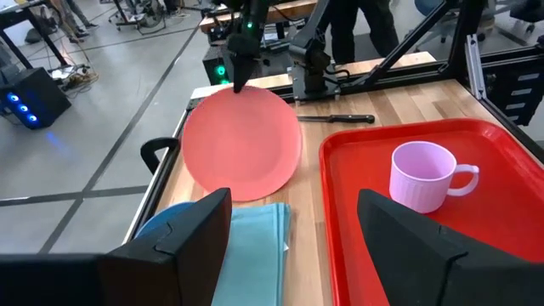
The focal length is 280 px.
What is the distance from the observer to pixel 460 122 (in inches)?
22.51

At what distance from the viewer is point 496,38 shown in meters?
2.562

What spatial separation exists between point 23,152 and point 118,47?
2.710m

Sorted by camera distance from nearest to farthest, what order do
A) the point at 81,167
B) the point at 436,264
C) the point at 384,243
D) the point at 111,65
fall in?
the point at 436,264
the point at 384,243
the point at 81,167
the point at 111,65

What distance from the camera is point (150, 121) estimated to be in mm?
2617

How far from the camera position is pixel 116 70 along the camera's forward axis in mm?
3843

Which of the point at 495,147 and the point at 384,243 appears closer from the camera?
the point at 384,243

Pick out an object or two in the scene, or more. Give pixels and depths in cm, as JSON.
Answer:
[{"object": "tray", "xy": [501, 238], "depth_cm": 39.9}]

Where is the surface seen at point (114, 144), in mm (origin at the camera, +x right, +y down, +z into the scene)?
(-1420, -94, 2430)

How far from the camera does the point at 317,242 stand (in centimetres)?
45.5

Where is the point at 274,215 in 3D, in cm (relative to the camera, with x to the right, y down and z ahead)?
(0.0, 10.8, 49.7)

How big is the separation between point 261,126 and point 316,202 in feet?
0.665

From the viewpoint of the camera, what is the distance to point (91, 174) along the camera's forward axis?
85.45 inches

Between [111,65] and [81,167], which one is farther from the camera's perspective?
[111,65]

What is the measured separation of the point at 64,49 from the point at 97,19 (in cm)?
184.3

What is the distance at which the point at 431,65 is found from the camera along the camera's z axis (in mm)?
753

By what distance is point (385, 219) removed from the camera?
8.5 centimetres

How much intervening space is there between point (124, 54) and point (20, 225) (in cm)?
323.4
